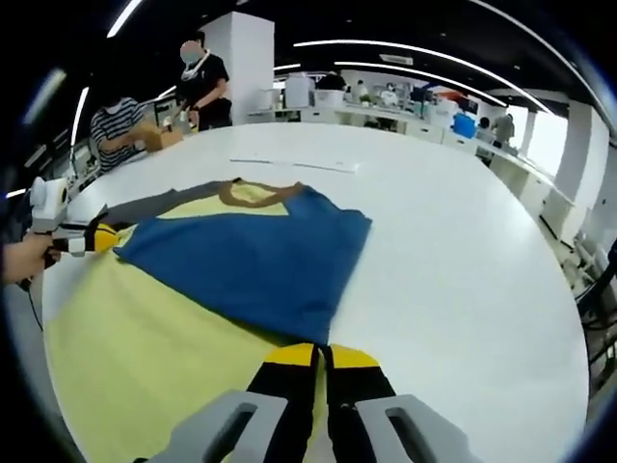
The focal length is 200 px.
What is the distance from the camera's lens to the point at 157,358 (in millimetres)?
101

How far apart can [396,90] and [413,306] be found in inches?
252.47

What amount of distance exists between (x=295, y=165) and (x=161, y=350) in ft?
1.193

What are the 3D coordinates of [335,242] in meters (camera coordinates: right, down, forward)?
(0.017, -0.006, 0.191)

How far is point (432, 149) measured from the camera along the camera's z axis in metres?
0.569

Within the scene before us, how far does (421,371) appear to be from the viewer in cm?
10.4

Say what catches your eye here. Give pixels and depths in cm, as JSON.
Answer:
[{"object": "folded-over blue sleeve", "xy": [261, 257], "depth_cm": 17.5}]

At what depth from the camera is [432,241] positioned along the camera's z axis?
20.3 centimetres

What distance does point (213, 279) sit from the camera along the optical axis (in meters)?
0.157

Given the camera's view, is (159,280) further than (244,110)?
No

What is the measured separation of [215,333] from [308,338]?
0.068 meters

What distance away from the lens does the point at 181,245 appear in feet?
0.614

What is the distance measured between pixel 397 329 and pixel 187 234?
0.752ft

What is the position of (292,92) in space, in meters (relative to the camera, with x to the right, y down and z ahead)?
(-0.288, -1.782, 1.816)

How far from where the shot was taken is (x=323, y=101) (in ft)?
6.115

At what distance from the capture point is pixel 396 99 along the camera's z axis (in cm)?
424.2

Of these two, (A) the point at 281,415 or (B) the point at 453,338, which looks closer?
(A) the point at 281,415

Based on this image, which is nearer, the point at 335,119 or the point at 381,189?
the point at 381,189
